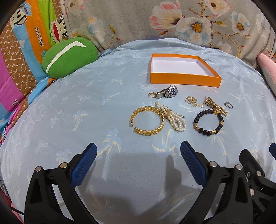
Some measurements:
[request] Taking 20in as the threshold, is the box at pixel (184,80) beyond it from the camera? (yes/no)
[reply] No
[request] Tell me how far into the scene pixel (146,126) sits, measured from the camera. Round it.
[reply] 7in
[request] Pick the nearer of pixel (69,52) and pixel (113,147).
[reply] Pixel (113,147)
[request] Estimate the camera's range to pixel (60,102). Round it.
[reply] 10in
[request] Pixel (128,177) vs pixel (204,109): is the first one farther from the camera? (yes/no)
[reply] No
